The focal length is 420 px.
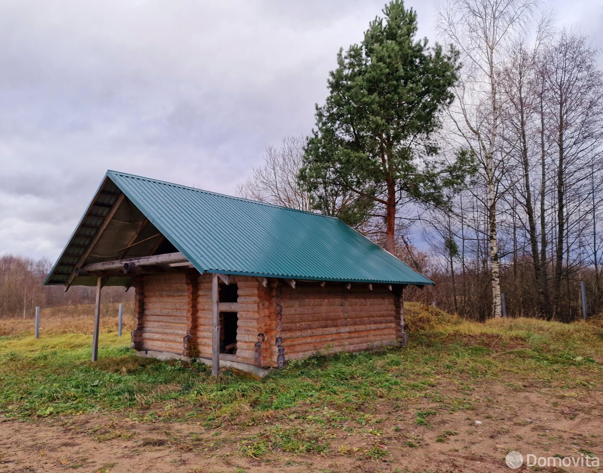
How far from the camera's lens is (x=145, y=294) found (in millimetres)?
16125

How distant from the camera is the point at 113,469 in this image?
5.82m

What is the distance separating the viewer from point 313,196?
78.5 ft

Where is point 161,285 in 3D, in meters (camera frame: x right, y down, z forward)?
(-5.09, 1.79, 15.40)

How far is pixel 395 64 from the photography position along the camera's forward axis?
20.7 m

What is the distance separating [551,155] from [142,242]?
879 inches

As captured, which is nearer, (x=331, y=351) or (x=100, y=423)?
(x=100, y=423)

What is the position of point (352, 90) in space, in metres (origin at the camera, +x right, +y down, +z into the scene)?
(2.55, -7.25, 20.95)

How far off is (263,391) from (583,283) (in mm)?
19531

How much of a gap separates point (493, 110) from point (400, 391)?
1891 centimetres

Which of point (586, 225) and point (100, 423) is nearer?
point (100, 423)

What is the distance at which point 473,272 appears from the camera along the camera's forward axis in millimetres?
28594

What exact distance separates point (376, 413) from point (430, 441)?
162cm

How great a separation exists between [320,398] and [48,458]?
197 inches

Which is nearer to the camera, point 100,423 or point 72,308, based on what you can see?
point 100,423

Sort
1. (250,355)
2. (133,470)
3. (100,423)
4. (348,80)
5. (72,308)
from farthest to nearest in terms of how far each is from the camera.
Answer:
1. (72,308)
2. (348,80)
3. (250,355)
4. (100,423)
5. (133,470)

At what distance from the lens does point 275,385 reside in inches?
388

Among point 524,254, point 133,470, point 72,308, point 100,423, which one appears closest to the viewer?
point 133,470

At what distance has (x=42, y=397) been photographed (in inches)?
399

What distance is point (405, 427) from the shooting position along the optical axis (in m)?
7.21

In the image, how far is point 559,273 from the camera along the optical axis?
2309cm

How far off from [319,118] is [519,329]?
14657mm

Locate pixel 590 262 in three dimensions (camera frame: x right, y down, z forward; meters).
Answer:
(16.39, 1.48, 23.97)
